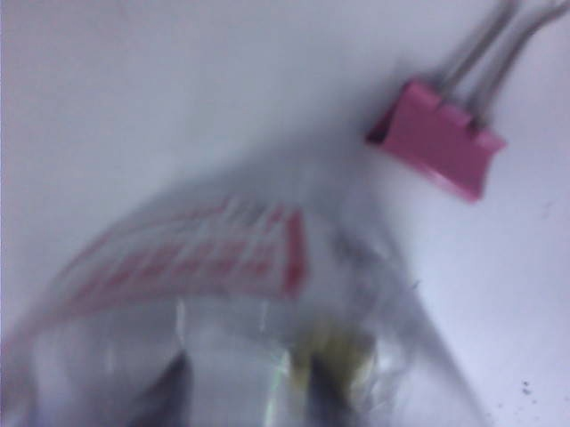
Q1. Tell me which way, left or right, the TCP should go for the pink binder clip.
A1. Confirmed: right.

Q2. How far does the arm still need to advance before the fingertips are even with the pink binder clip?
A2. Still 2.0 cm.

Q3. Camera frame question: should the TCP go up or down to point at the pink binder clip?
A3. Nudge it up.

